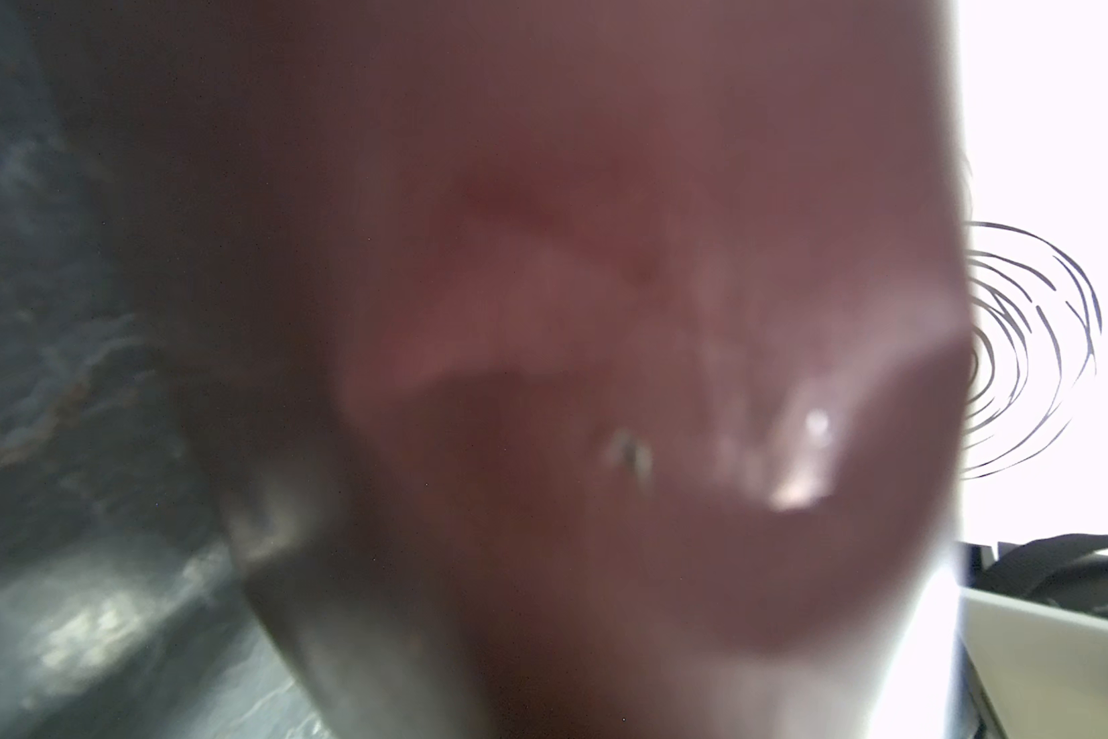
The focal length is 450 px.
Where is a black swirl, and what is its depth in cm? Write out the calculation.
Position in the image: (1036, 302)
Opposite edges: (1030, 457), (1035, 236)
Span in pixels = sqrt((1035 - 1030)**2 + (457 - 236)**2) = 221 px
Actual span ~ 25.9 cm
Distance from the camera = focal length * actual span / span in pixels = 450 * 25.9 / 221 = 52.7 cm
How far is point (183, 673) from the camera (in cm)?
7.4
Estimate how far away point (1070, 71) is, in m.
0.449
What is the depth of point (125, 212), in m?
0.064
